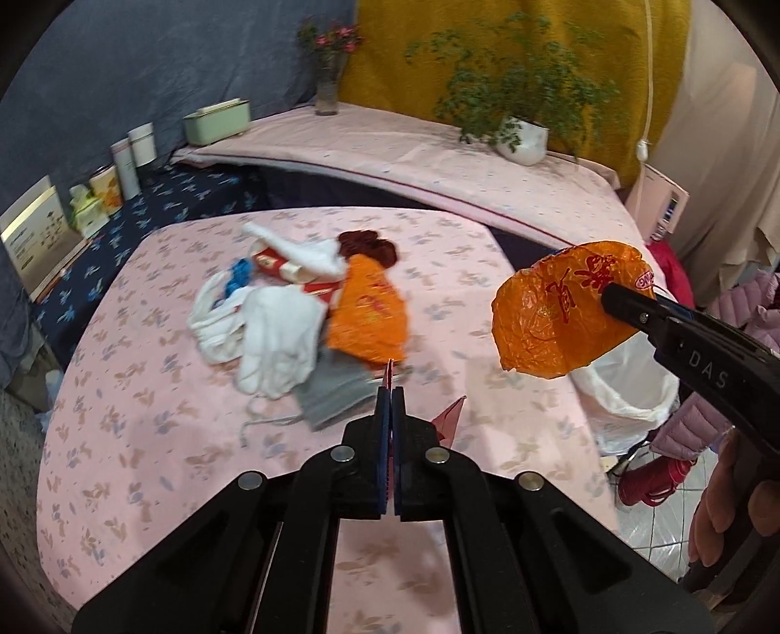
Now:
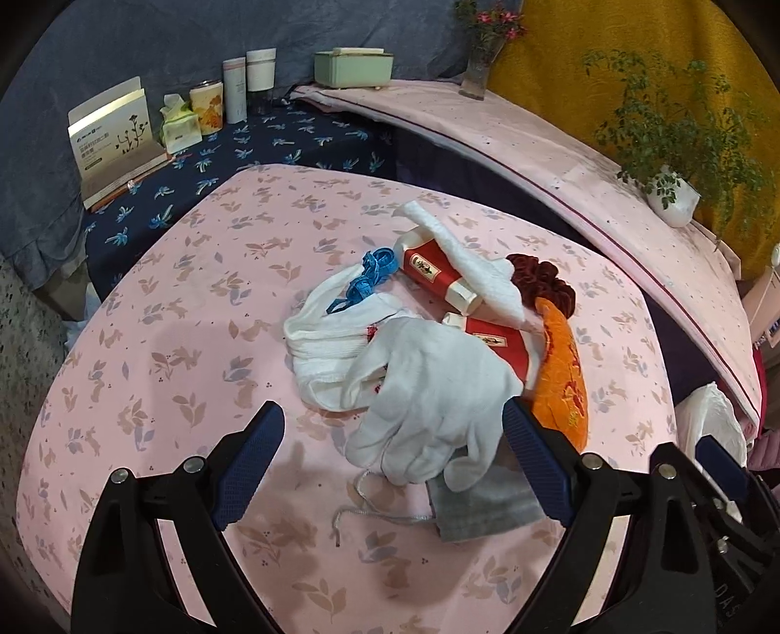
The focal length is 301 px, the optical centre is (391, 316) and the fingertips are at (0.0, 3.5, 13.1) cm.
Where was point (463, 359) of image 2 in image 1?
[284, 302]
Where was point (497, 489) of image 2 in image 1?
[334, 380]
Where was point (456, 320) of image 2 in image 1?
[294, 287]
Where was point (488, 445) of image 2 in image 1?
[310, 347]
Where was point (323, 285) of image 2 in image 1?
[202, 290]
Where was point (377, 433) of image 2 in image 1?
[250, 366]
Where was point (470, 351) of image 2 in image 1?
[287, 296]
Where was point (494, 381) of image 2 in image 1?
[305, 308]
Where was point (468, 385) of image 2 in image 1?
[290, 315]
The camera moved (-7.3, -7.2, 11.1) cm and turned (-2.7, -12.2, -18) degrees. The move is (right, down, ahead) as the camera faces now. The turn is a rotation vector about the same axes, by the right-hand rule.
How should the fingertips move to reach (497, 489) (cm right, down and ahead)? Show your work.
Match in image 1: (334, 380)
Lens distortion: too large to triangulate
Depth ~ 15.3 cm
Right of the camera ~ 6.5 cm
Down from the camera ~ 10.6 cm
Offset = (right, down, depth) - fingertips = (6.5, 10.6, 15.3) - (0.0, 3.5, 13.1) = (6.5, 7.1, 2.2) cm
Between the fingers? no
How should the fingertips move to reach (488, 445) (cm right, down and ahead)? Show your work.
Match in image 1: (310, 347)
Lens distortion: too large to triangulate
Depth ~ 15.2 cm
Right of the camera ~ 5.5 cm
Down from the camera ~ 7.3 cm
Offset = (right, down, depth) - fingertips = (5.5, 7.3, 15.2) - (0.0, 3.5, 13.1) = (5.5, 3.8, 2.1) cm
Between the fingers? no
